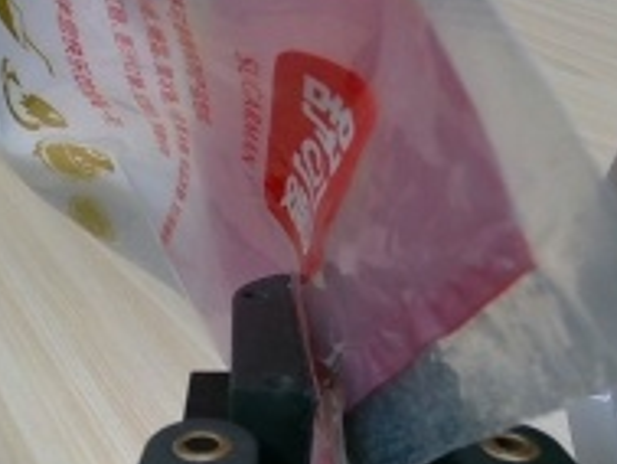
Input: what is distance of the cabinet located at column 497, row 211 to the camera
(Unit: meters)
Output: can't see any cabinet
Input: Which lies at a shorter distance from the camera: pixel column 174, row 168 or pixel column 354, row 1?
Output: pixel column 354, row 1
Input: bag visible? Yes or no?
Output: yes
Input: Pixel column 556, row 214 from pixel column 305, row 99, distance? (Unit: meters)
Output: ~0.034 m
